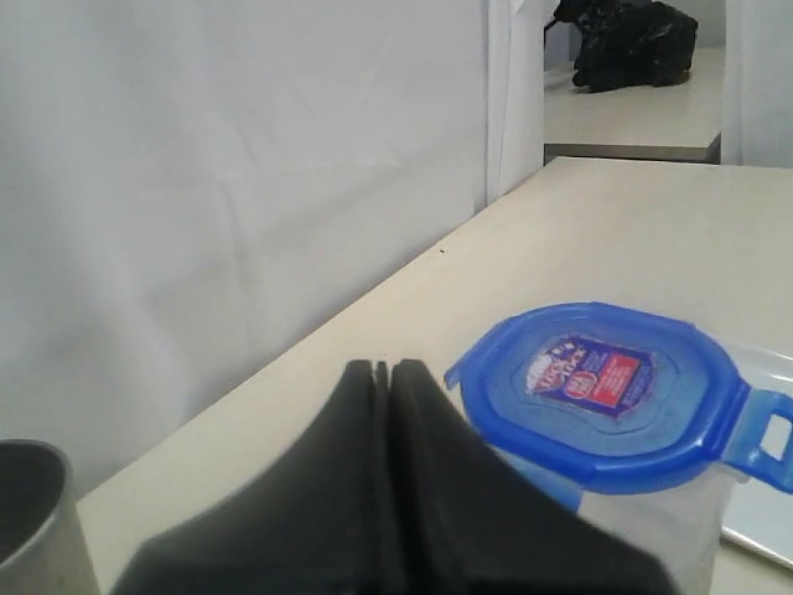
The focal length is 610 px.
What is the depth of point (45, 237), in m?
0.41
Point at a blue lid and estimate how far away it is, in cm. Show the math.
Location: (621, 399)
Edges: (487, 335), (724, 448)
Size in the image = sqrt((724 - 487)^2 + (448 - 335)^2) = 263 px
Real size ≈ 8.6 cm
Distance = focal length * real size / size in the image = 610 * 8.6 / 263 = 19.9 cm
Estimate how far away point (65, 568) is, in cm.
23.2
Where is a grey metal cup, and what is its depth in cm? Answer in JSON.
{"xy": [45, 560], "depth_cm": 22.0}
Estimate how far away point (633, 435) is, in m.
0.18
